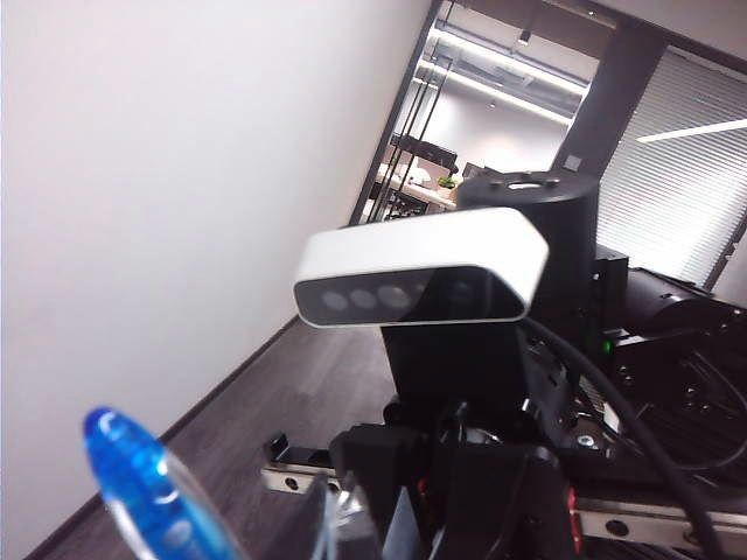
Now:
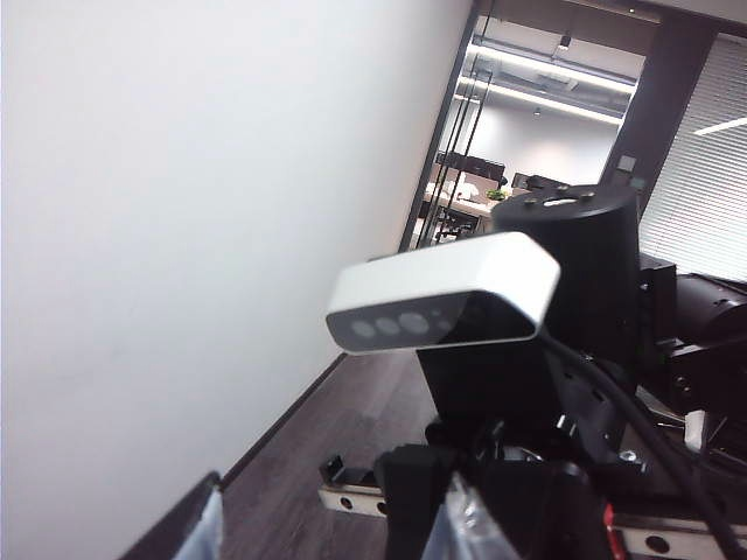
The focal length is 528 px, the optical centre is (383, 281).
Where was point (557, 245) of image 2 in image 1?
moved
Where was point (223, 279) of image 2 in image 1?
[161, 243]
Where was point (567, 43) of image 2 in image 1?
[527, 38]
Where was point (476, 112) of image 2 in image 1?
[434, 98]
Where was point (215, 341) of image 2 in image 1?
[148, 307]
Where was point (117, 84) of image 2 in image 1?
[57, 25]
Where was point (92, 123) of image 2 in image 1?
[27, 63]
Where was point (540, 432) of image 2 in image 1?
moved
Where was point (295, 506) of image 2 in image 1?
[223, 479]
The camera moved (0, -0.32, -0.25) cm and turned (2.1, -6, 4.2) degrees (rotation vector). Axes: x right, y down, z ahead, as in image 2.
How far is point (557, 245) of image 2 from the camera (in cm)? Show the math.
Match in image 1: it moved, so can't triangulate
Depth ≈ 20.4 cm
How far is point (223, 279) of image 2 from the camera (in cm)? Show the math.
Match in image 1: (161, 243)
Lens distortion: small
With the camera's turn undone = (161, 243) rotated by (-2.1, 6, -4.2) degrees = (222, 277)
Parallax in y = 277 - 279 = -2 px, too small to triangulate
Depth ≈ 121.2 cm
